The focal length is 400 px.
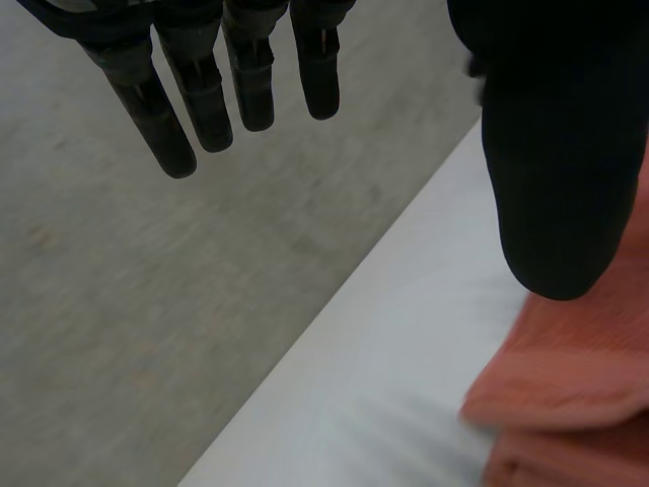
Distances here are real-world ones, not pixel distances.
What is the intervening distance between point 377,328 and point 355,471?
195 millimetres

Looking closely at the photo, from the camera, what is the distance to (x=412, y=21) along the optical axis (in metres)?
0.871

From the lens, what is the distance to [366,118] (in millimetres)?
810

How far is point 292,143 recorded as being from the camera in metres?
0.744

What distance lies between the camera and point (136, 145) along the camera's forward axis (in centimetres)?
64.0

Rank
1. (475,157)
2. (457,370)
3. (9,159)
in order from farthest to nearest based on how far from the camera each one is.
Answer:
1. (475,157)
2. (9,159)
3. (457,370)

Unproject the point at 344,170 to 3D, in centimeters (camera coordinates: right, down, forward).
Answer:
(3.7, -14.9, 78.1)

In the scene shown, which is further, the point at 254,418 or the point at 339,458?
the point at 254,418

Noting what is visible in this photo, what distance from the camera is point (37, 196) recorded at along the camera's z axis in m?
0.582

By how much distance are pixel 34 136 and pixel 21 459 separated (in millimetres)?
464

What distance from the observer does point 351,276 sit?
75.9 cm

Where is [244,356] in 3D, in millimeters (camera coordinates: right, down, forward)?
(-139, 189, 683)

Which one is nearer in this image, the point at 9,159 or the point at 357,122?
the point at 9,159

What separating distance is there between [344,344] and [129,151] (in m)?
0.454

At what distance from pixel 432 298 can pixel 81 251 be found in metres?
0.516

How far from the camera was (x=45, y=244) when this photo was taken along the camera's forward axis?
582mm

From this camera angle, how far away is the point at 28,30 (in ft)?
1.946

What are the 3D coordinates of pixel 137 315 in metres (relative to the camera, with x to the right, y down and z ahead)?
(-0.296, 0.107, 0.623)

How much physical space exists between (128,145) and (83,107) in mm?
84

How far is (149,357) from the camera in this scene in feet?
2.055

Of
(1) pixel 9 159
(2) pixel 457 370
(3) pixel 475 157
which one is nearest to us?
(2) pixel 457 370

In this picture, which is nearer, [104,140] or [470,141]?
[104,140]

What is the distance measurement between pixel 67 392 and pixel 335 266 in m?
0.471
